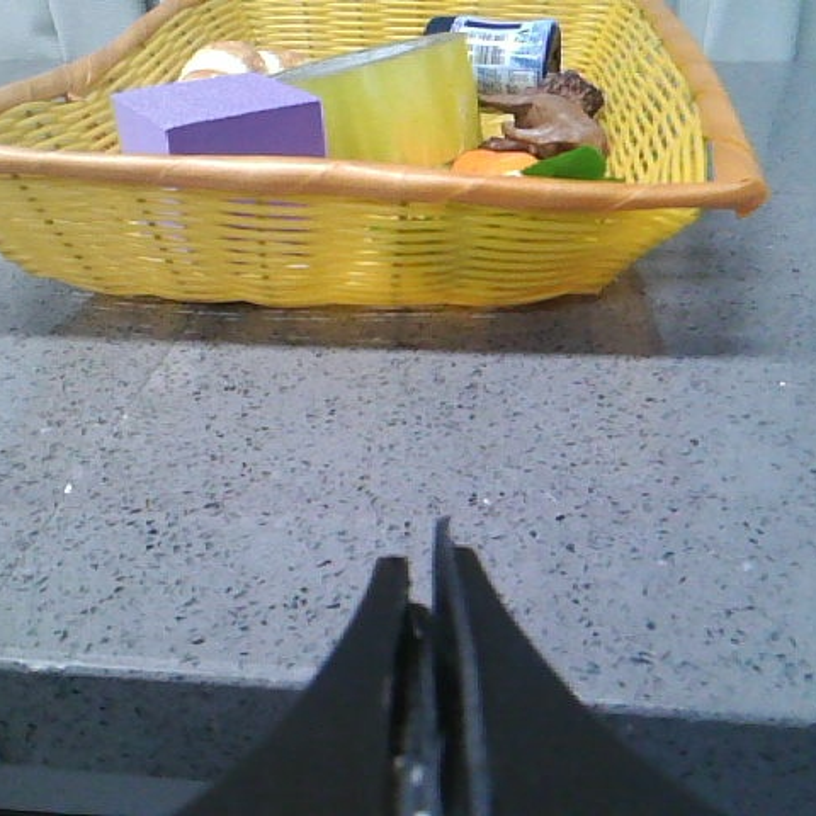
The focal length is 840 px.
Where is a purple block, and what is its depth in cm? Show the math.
Location: (216, 119)
Edge pixels: (116, 112), (321, 116)
Apparent size = √((321 - 116)² + (116 - 112)²) = 205 px
True size ≈ 7.8 cm
Depth = focal length · true size / apparent size = 840 · 7.8 / 205 = 32.0 cm
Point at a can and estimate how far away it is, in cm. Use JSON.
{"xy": [504, 48], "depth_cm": 49.2}
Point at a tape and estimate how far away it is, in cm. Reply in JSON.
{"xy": [393, 102], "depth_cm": 36.5}
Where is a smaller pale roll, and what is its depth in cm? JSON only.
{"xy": [223, 58], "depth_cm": 44.2}
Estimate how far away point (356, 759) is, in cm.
6.9
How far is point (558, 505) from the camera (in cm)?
22.5
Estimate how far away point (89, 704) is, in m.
0.19
